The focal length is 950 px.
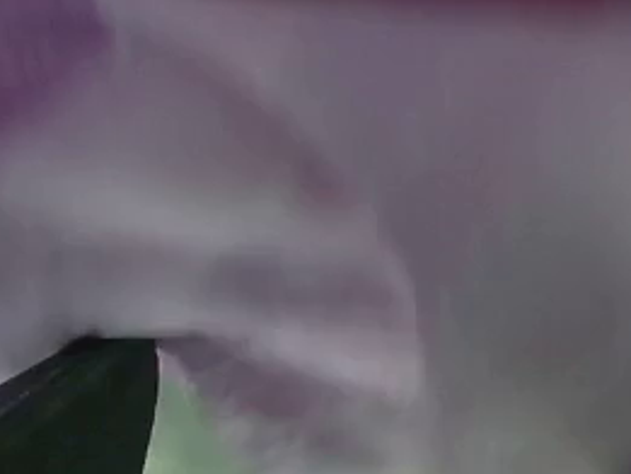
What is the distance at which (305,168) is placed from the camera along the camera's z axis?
5.11 inches

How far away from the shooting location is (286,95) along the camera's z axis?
12.7cm

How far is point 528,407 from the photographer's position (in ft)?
0.447

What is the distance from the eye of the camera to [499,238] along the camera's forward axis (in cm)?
12.9

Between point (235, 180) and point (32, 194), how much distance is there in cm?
3.0

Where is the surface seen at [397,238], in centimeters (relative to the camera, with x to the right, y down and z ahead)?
(1.2, 0.0, 13.1)

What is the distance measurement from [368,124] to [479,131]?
0.015 m

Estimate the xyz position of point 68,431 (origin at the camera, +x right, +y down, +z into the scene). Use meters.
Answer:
(-0.030, 0.024, 0.119)

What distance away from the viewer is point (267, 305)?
0.135 meters

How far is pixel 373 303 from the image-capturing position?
134mm

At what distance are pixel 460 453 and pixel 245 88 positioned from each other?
6.2 centimetres

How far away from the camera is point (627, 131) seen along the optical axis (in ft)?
0.411

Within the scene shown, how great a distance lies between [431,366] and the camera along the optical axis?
0.451 ft

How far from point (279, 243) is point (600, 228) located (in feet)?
0.146

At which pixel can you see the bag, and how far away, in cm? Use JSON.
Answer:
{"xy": [431, 351], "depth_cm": 13.7}

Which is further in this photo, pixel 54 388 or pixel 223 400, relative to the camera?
pixel 223 400
